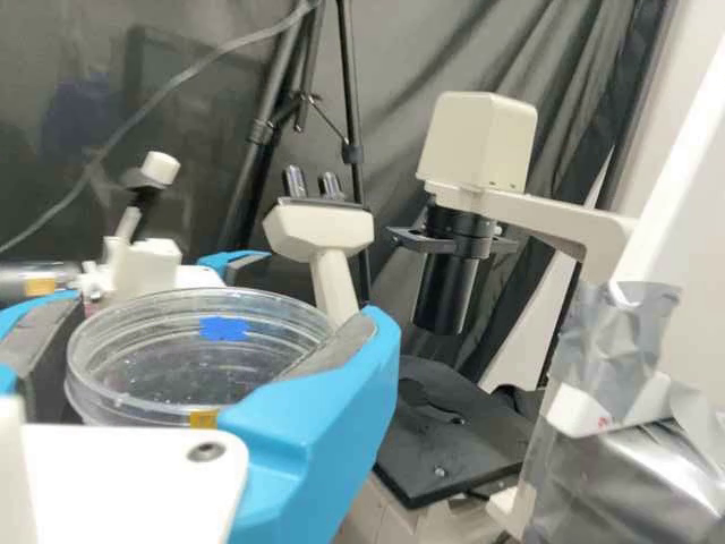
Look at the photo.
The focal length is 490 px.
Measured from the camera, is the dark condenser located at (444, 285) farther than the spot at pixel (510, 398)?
No.

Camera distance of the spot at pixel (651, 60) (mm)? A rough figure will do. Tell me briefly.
Looks like 1023 millimeters.

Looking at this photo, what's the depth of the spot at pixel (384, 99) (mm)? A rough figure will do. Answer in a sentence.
It's about 941 millimeters away.

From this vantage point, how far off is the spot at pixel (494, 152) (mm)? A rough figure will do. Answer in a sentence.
Its depth is about 381 millimeters.

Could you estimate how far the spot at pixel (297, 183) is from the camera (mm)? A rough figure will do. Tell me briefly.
Depth: 611 millimeters.

